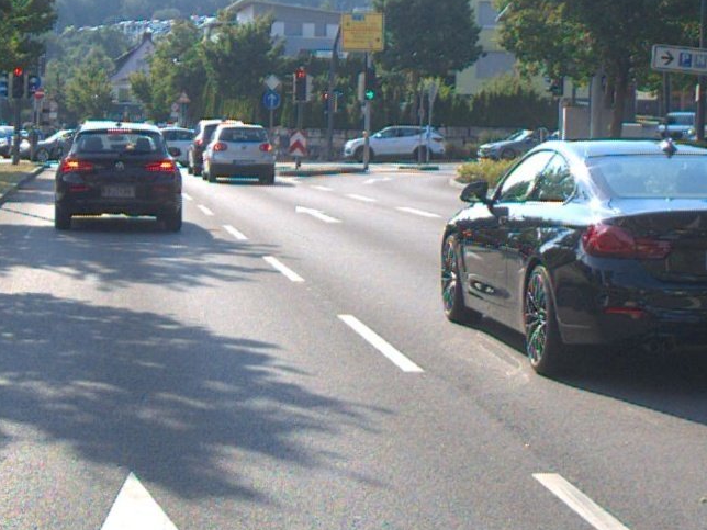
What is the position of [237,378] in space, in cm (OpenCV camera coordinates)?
(-69, 64, 1051)

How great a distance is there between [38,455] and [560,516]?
2.38m

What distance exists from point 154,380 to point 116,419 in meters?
1.30

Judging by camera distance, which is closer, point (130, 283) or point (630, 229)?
point (630, 229)

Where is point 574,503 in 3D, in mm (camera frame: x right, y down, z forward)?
(871, 898, 7286)

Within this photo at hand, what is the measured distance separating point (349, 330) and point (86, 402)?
370cm

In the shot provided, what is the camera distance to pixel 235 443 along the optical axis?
8396 mm

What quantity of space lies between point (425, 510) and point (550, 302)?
3853 millimetres

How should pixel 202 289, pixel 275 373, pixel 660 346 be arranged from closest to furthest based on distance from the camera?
pixel 660 346 → pixel 275 373 → pixel 202 289

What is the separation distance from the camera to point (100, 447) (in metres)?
8.15

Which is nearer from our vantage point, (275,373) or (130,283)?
(275,373)

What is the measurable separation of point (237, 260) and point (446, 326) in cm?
610

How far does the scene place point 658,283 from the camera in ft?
32.5

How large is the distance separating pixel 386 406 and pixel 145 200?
14.5 m

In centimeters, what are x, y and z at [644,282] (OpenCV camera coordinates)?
(157, 9, 992)

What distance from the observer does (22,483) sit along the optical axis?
7.23 m

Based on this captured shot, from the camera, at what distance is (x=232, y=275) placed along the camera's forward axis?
1746 cm

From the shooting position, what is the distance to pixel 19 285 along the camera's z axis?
1600 cm

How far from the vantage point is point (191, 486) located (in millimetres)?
7421

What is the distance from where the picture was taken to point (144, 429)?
28.5ft

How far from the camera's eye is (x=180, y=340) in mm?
12218

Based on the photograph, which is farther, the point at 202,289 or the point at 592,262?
the point at 202,289

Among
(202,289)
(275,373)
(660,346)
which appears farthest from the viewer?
(202,289)
